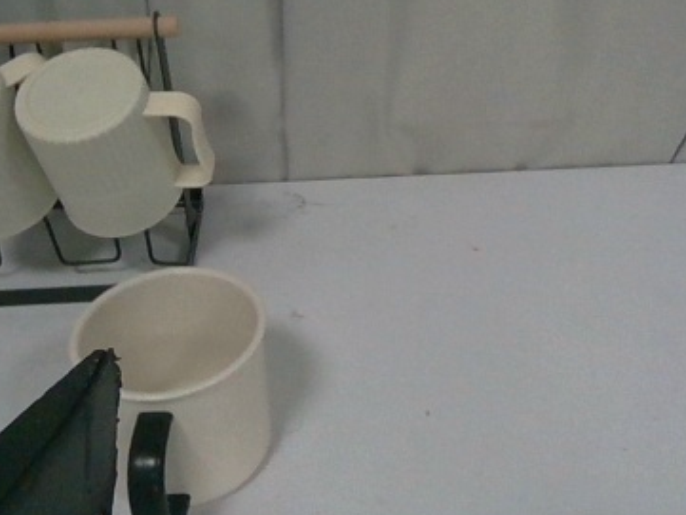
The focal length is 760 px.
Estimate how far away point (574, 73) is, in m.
0.597
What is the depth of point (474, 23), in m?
0.567
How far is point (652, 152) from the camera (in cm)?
65.1
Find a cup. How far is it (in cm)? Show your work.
Position in the image: (185, 327)
Edge pixels: (145, 275), (227, 492)
Span in the image = √((227 − 145)² + (492 − 275)²) = 232 px
Real span ≈ 11.9 cm
Depth = focal length × real span / span in the image = 760 × 11.9 / 232 = 39.0 cm
